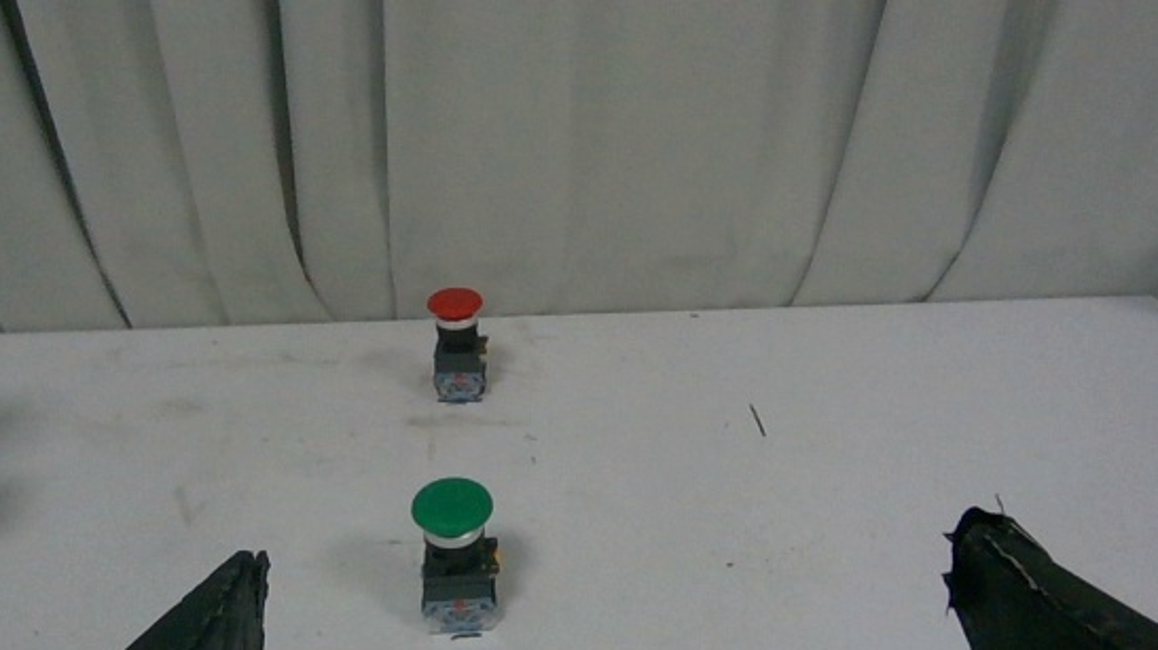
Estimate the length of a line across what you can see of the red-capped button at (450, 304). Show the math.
True size ≈ 3.6 cm
Endpoints: (428, 304), (481, 304)
Size in the image = 481 − 428 = 53 px
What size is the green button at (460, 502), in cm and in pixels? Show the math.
True size ≈ 3.6 cm
Endpoints: (418, 524), (486, 490)
Size in the image = √((486 − 418)² + (524 − 490)²) = 76 px
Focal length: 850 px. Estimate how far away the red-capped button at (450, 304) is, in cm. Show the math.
Distance = focal length × true size / size in the image = 850 × 3.6 / 53 = 57.7 cm
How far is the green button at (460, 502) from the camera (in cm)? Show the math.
Distance = focal length × true size / size in the image = 850 × 3.6 / 76 = 40.3 cm
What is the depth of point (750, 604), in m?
0.43
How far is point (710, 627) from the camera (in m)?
0.42
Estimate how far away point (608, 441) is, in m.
0.56
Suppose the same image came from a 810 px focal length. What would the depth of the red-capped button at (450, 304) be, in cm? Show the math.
Distance = focal length × true size / size in the image = 810 × 3.6 / 53 = 55.0 cm
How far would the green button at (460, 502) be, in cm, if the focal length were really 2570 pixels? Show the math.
Distance = focal length × true size / size in the image = 2570 × 3.6 / 76 = 121.7 cm
